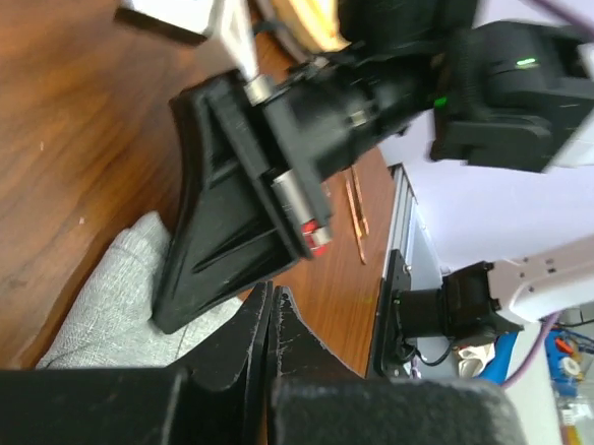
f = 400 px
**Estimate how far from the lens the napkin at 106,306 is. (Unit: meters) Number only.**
0.182

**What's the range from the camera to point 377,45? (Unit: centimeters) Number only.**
19.7

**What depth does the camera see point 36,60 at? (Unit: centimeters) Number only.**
18.4

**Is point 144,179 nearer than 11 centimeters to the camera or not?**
nope

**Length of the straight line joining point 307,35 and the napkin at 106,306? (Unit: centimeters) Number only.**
32.0

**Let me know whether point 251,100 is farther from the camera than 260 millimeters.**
nope

